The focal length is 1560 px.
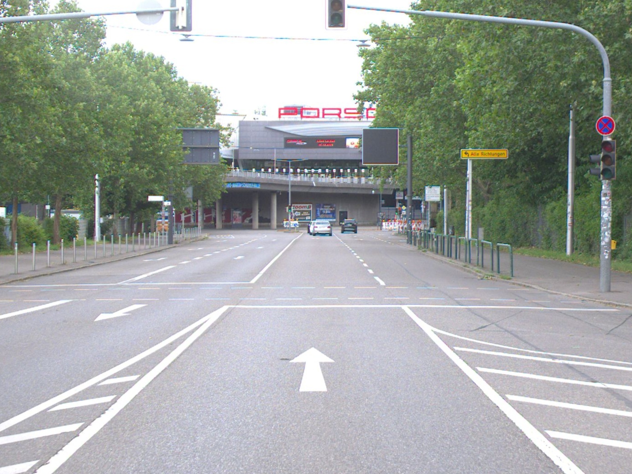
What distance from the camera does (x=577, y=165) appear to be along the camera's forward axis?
6376 cm

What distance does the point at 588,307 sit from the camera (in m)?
28.7

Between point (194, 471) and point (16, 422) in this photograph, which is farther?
point (16, 422)

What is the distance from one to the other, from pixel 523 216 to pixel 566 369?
2496 inches

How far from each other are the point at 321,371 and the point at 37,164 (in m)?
40.8

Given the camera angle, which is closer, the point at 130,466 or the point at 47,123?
the point at 130,466

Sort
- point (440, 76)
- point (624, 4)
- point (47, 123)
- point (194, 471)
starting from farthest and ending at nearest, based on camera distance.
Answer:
point (440, 76)
point (47, 123)
point (624, 4)
point (194, 471)

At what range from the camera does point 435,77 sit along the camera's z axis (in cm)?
7212

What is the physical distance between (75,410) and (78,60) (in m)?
56.0

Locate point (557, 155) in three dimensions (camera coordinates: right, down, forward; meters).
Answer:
(9.99, -3.33, 64.38)

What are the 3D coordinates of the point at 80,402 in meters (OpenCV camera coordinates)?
(-2.03, 1.41, 13.47)

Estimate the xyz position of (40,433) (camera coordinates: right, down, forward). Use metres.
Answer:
(-2.02, 1.43, 11.52)

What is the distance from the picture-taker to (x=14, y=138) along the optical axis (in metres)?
53.8

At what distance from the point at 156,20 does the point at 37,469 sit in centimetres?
2458

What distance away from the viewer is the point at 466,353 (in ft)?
60.6

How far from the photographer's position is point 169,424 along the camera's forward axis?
11964 millimetres

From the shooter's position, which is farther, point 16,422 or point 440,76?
point 440,76

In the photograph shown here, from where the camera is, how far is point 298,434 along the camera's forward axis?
11365mm

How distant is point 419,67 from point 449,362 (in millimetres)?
56167

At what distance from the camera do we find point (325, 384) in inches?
584

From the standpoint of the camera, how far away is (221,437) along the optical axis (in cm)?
1145

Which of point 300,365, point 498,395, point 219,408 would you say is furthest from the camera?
point 300,365

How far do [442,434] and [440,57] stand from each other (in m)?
61.8
